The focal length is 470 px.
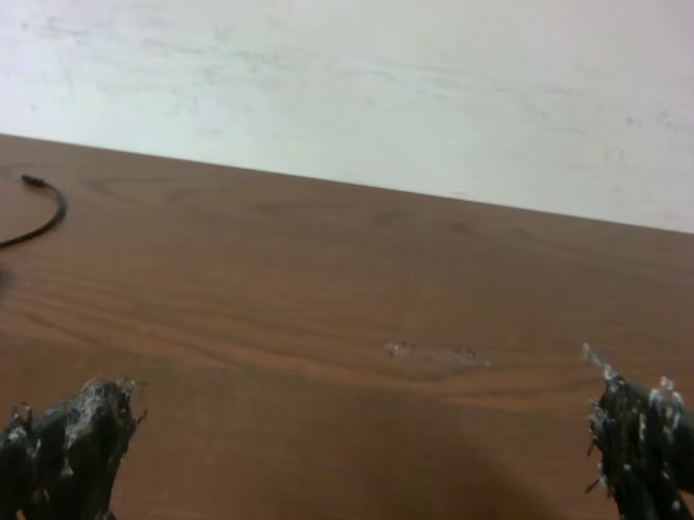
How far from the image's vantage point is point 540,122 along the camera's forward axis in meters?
0.532

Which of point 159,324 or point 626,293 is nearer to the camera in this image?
point 159,324

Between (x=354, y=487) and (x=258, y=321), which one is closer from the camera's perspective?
(x=354, y=487)

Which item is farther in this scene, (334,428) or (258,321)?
(258,321)

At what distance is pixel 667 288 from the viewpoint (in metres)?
0.468

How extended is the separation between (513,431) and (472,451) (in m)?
0.036

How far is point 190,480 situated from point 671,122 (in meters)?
0.592

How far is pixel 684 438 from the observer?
0.070 m

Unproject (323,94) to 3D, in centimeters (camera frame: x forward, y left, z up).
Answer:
(54.0, 2.7, 19.1)

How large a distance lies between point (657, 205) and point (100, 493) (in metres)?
0.657

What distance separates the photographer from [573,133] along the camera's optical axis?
53.6 cm

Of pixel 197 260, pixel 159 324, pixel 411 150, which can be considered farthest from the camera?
pixel 411 150

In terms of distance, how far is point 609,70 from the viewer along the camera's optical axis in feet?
1.632

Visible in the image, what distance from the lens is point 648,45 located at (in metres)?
0.482

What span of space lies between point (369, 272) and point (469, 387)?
0.485 ft

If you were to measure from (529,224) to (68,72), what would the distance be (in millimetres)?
579

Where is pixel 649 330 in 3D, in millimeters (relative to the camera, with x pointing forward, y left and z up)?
(406, -266, -62)

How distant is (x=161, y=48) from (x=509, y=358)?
0.495m

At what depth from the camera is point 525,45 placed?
49.3 centimetres

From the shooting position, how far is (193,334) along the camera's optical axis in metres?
0.344

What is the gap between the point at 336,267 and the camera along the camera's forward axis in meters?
0.436

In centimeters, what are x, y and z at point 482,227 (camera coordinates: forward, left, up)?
(53.7, -15.5, 3.7)

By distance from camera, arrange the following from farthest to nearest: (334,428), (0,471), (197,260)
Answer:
(197,260), (334,428), (0,471)
